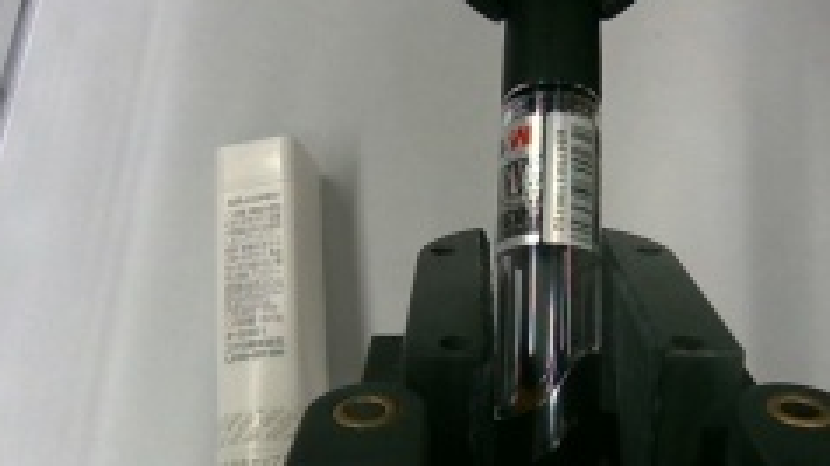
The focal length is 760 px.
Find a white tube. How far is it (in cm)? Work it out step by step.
Position in the image: (271, 296)
Endpoints: (218, 324), (323, 324)
Size in the image = 323 - 218 = 105 px
Physical size ≈ 2.2 cm
Depth = focal length · physical size / size in the image = 760 · 2.2 / 105 = 15.9 cm
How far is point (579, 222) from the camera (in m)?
0.077
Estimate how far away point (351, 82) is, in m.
0.194
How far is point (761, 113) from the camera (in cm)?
17.6
